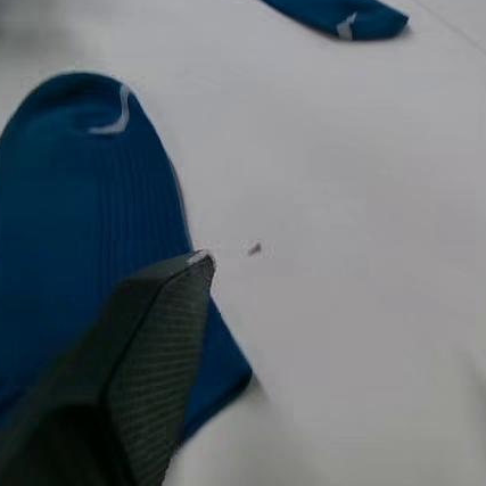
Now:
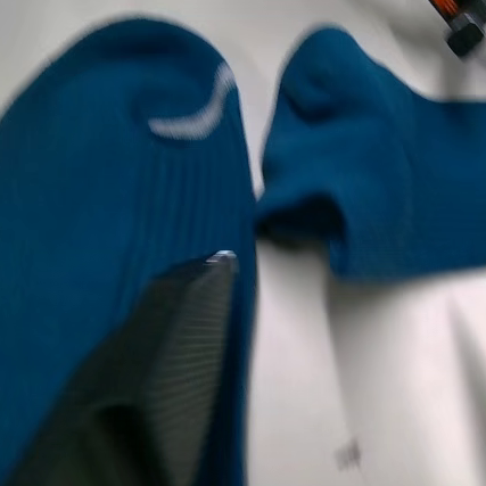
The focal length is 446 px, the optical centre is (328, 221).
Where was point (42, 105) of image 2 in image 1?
[19, 139]
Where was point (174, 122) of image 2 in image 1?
[103, 127]
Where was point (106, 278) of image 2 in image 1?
[91, 203]
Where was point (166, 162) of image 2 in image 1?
[105, 146]
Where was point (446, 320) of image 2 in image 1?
[301, 179]
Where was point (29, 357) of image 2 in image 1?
[63, 243]
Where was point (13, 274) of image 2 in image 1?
[38, 215]
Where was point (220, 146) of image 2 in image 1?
[135, 130]
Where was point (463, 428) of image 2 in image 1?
[322, 224]
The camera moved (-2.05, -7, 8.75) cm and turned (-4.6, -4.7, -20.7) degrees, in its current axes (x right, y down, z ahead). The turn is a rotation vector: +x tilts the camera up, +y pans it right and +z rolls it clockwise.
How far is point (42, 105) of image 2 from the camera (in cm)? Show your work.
Match in image 1: (19, 139)
Lens distortion: small
Corrected for the turn = (19, 139) rotated by (4.6, 4.7, 20.7) degrees = (115, 11)
Disparity in y = 11 - 105 = -94 px
Pixels from centre = 11 - 221 = -210 px
Depth = (focal length * move down - pixels from centre * move ahead) / disparity = (446 * (-7) - (-210) * 8.75) / (-94) = (-3122 - (-1837.5)) / (-94) = -1284.5 / (-94) = 13.7 cm
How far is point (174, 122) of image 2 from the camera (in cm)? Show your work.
Match in image 1: (103, 127)
Lens distortion: small
Corrected for the turn = (103, 127) rotated by (4.6, 4.7, 20.7) degrees = (194, 26)
Disparity in y = 26 - 122 = -96 px
Pixels from centre = 26 - 221 = -195 px
Depth = (focal length * move down - pixels from centre * move ahead) / disparity = (446 * (-7) - (-195) * 8.75) / (-96) = (-3122 - (-1706.25)) / (-96) = -1415.75 / (-96) = 14.7 cm
